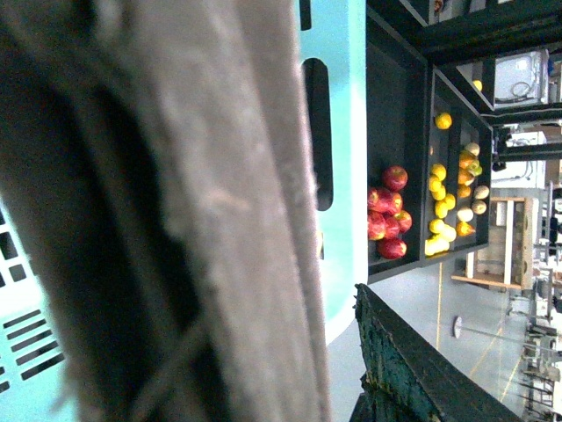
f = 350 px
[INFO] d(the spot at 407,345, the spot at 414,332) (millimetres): 5
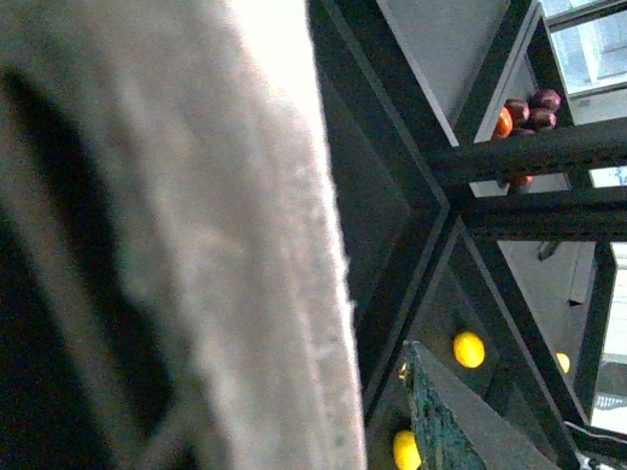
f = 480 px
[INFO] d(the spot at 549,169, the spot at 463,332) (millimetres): 462
